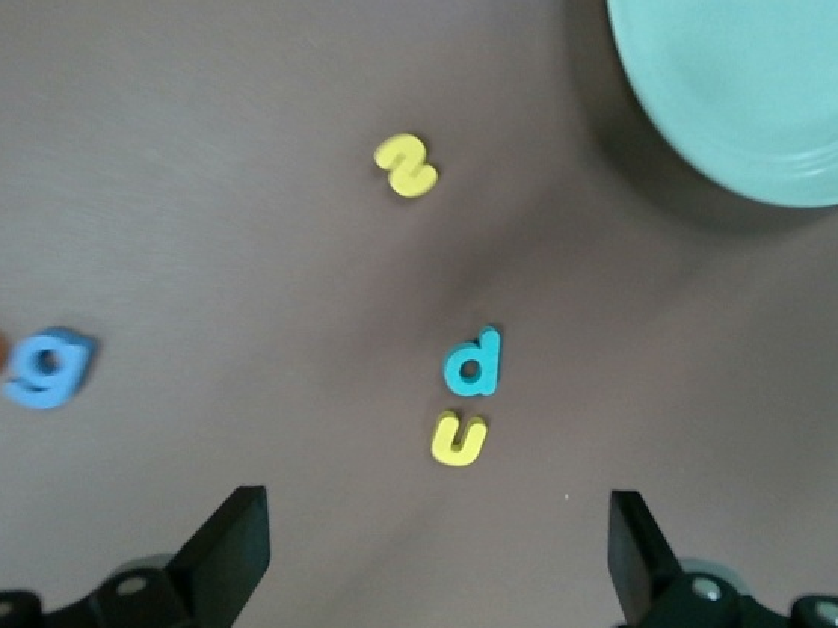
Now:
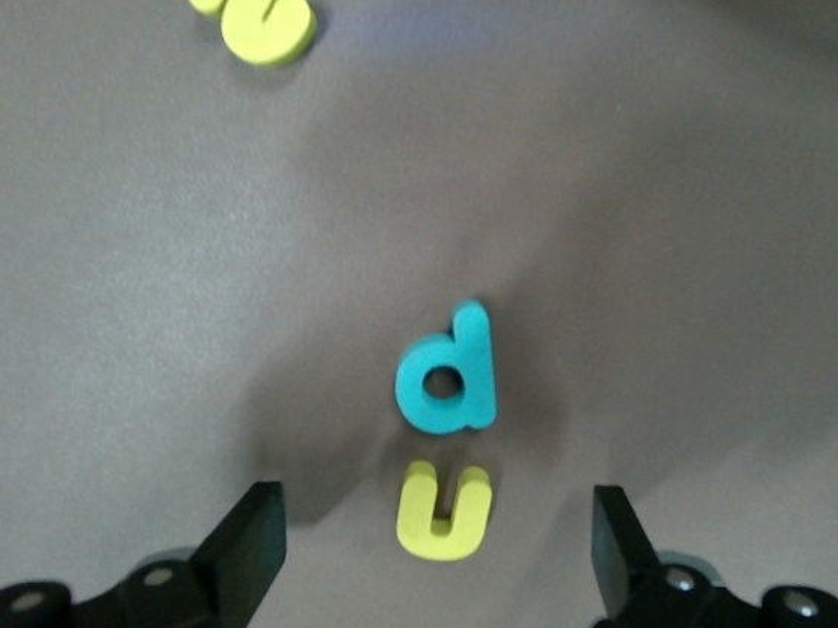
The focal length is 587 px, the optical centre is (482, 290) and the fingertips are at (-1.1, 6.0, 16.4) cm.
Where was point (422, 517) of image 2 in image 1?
[446, 441]
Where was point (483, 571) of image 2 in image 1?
[476, 473]
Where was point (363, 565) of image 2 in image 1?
[406, 467]
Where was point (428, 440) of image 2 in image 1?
[457, 398]
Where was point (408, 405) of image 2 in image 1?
[449, 379]
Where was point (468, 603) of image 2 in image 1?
[463, 491]
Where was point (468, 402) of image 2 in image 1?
[482, 380]
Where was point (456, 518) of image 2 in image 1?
[465, 442]
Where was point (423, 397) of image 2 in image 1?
[458, 376]
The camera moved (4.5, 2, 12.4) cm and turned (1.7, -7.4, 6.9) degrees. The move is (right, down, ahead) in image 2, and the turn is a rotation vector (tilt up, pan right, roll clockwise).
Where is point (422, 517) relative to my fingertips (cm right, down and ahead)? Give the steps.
Same point in image 1: (446, 441)
Lens distortion: small
With the camera's turn undone = (446, 441) rotated by (-1.7, 7.4, -6.9) degrees = (541, 459)
Parallax in x = 541 - 422 = 119 px
Pixels from centre = 541 - 482 = 59 px
Depth = (focal length × move right - pixels from centre × move ahead) / parallax = (587 × 4.5 - 59 × 12.4) / 119 = (2641.5 - 731.6) / 119 = 1909.9 / 119 = 16.0 cm
Right of the camera = (x - centre x) × depth / focal length = (422 - 482) × 16.0 / 587 = -1.6 cm
Down from the camera = (y - centre y) × depth / focal length = (517 - 290) × 16.0 / 587 = 6.2 cm
From the fingertips = (right, down, depth) - fingertips = (-1.6, 6.2, 16.0) - (-1.1, 6.0, 16.4) = (-0.5, 0.2, -0.4) cm
Between the fingers? yes
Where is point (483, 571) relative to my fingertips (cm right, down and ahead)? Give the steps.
Same point in image 1: (476, 473)
Lens distortion: small
With the camera's turn undone = (476, 473) rotated by (-1.7, 7.4, -6.9) degrees = (576, 489)
Parallax in x = 576 - 483 = 93 px
Pixels from centre = 576 - 482 = 94 px
Depth = (focal length × move right - pixels from centre × move ahead) / parallax = (587 × 4.5 - 94 × 12.4) / 93 = (2641.5 - 1165.6) / 93 = 1475.9 / 93 = 15.9 cm
Right of the camera = (x - centre x) × depth / focal length = (483 - 482) × 15.9 / 587 = 0.0 cm
Down from the camera = (y - centre y) × depth / focal length = (571 - 290) × 15.9 / 587 = 7.6 cm
From the fingertips = (right, down, depth) - fingertips = (0.0, 7.6, 15.9) - (-1.1, 6.0, 16.4) = (1.1, 1.6, -0.5) cm
Between the fingers? maybe
